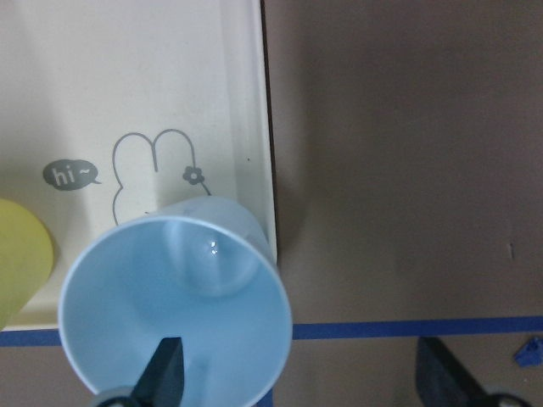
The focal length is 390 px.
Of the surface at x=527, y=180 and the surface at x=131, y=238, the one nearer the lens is the surface at x=131, y=238.
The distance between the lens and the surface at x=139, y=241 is 7in.
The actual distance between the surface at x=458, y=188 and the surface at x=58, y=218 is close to 8in.
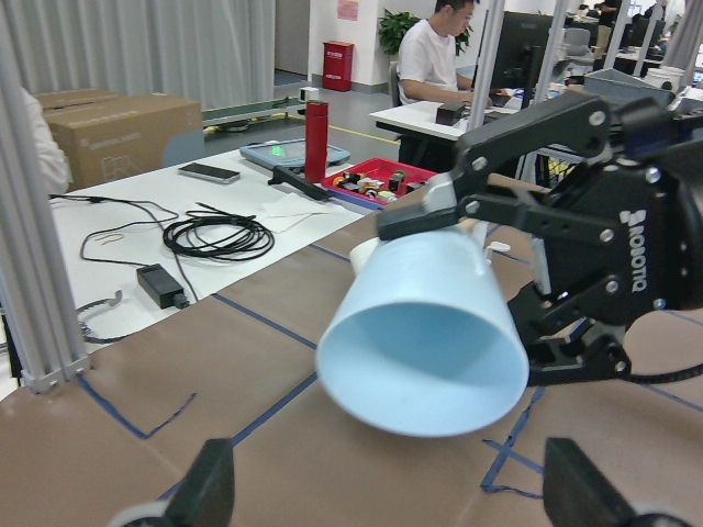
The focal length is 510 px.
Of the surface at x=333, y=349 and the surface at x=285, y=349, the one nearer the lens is the surface at x=333, y=349.
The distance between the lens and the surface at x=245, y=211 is 49in.
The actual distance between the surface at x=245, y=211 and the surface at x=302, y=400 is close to 29in.
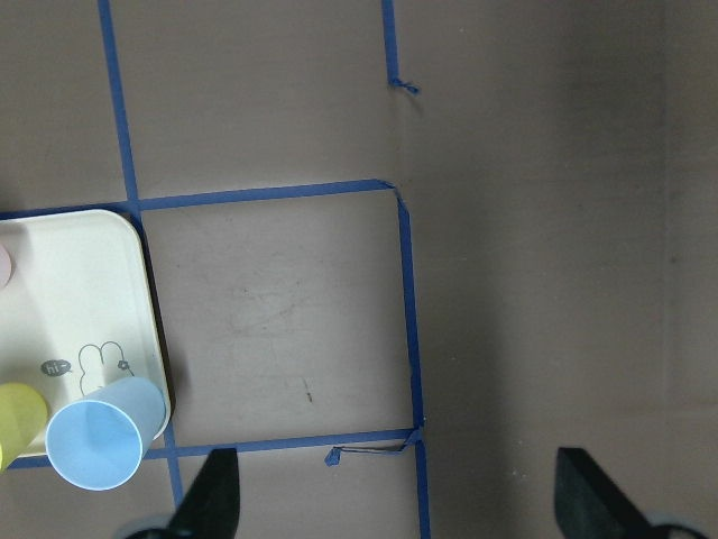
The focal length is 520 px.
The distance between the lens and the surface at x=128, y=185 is 18in.
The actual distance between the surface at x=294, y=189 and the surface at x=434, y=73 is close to 6in.
